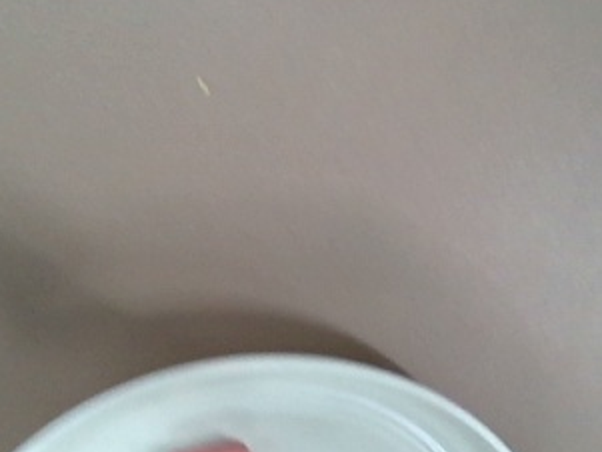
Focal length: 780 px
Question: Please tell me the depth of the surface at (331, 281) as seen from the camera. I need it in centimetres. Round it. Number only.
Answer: 23

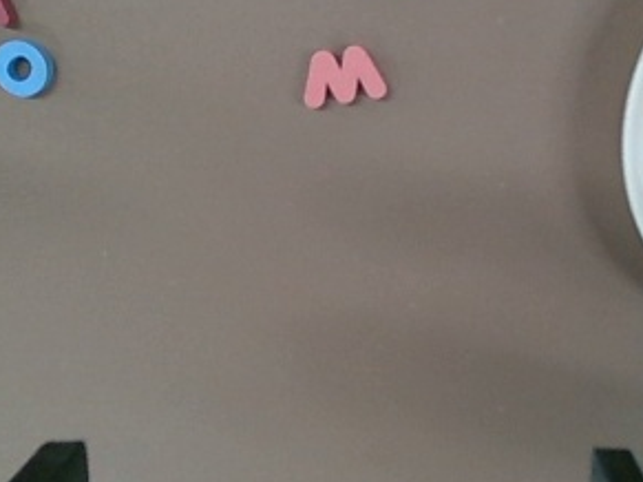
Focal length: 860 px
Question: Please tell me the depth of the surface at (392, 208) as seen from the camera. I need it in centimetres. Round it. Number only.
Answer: 39

